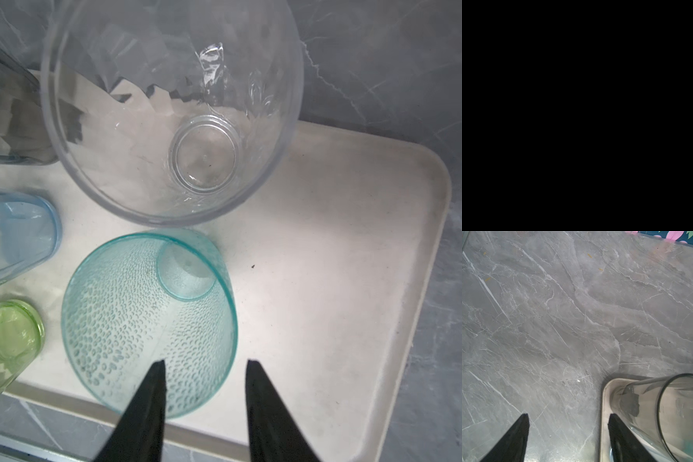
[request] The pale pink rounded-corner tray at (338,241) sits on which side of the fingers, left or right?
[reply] right
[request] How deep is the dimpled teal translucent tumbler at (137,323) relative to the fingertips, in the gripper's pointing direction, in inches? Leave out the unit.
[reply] 2.5
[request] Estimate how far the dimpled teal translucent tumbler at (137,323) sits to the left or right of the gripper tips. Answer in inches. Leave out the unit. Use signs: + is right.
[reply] -1.6
